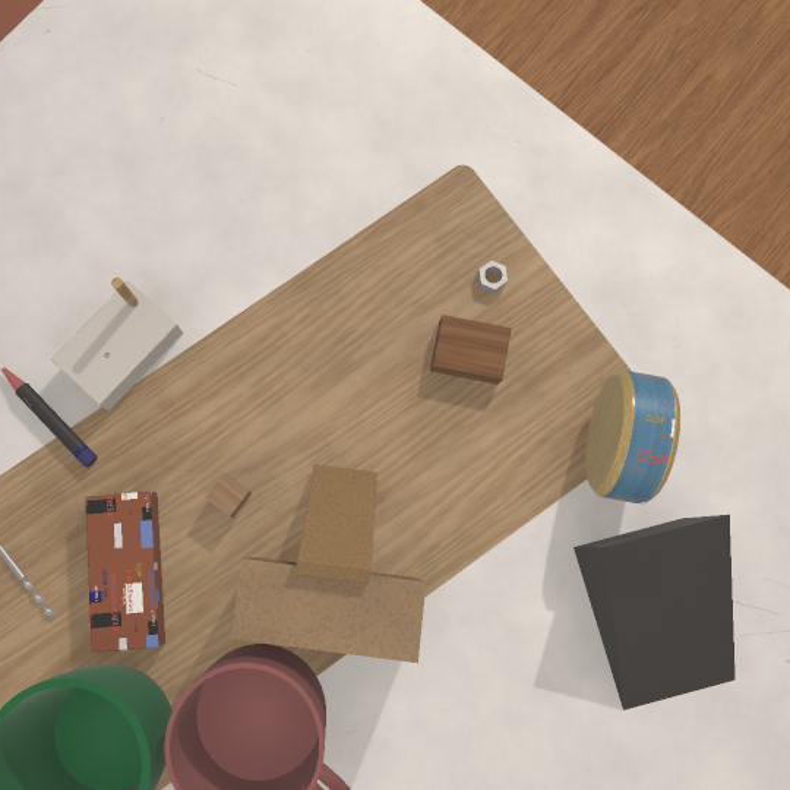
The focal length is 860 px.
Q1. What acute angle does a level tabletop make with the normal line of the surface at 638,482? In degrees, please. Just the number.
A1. 39

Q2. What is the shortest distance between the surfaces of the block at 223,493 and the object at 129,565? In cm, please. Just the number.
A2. 3.6

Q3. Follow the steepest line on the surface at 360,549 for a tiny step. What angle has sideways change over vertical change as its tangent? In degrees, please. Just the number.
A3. 37

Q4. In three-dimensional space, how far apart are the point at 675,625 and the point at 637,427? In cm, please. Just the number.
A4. 13.7

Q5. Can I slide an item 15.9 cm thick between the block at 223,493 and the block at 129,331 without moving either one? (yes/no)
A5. No

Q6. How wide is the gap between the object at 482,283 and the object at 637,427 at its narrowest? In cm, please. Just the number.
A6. 10.1

